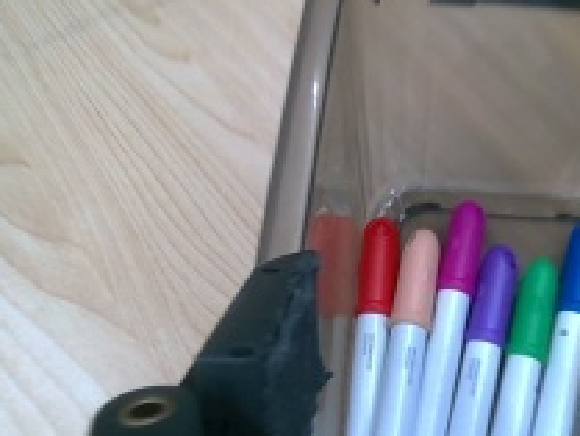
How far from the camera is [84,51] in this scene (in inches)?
13.95

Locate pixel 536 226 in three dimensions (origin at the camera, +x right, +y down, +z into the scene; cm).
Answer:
(11.8, 0.4, 27.4)

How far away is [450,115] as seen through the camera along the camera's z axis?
0.26m

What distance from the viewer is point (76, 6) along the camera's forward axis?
37.2 cm

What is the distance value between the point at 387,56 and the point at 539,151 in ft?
0.31

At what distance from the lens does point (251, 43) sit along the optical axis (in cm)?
34.9

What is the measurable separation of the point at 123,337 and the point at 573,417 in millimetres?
188

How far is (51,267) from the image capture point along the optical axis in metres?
0.29

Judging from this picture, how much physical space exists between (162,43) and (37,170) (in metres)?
0.10

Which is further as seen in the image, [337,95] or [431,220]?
[431,220]

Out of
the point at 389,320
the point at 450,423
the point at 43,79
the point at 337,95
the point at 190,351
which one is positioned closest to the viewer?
the point at 337,95

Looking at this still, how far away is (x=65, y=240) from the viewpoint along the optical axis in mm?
297

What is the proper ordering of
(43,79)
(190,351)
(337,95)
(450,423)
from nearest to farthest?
(337,95), (450,423), (190,351), (43,79)

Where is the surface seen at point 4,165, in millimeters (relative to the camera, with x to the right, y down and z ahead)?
(-133, -24, 321)

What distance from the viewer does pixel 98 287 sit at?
11.15 inches

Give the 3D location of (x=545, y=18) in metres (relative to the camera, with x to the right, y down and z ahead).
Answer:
(0.092, -0.073, 0.209)

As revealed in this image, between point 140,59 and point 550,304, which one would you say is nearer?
point 550,304

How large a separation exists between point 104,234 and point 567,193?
0.22 meters

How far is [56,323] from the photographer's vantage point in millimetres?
277

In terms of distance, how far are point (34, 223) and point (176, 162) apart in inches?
2.69

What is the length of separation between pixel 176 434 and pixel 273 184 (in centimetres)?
9.0

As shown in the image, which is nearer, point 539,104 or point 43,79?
point 539,104

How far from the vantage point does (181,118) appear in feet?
1.07
